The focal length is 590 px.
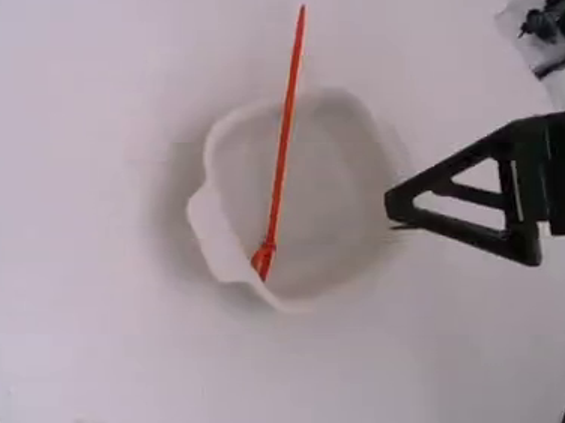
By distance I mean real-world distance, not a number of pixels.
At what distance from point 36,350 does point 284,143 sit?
0.756ft

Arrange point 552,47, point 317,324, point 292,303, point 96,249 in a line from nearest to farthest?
point 552,47, point 96,249, point 292,303, point 317,324

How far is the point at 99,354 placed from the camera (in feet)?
1.072

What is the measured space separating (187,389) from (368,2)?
17.54 inches

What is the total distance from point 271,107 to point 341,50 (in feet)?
0.567

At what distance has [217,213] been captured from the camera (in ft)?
1.163

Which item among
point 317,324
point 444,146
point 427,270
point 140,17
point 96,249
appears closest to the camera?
point 96,249

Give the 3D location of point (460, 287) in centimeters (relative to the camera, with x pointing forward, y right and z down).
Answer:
(58.0, 17.5, 7.5)

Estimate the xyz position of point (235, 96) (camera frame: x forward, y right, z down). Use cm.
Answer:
(45.0, -3.7, -8.8)

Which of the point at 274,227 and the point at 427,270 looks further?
the point at 427,270

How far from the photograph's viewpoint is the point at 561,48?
0.289 meters

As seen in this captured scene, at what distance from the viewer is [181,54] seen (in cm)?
42.5

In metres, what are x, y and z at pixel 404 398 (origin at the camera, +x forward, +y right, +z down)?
(0.482, 0.100, 0.152)

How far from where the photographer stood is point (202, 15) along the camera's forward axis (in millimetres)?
450

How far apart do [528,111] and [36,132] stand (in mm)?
684

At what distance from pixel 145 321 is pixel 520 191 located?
221mm

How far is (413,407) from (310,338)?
12.4cm

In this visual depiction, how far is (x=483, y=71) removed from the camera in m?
0.751

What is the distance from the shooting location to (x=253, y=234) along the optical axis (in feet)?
1.380

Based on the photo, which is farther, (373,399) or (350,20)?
(350,20)

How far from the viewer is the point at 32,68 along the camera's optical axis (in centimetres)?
34.6

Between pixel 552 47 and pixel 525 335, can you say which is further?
pixel 525 335

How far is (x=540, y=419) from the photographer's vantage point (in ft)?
2.001
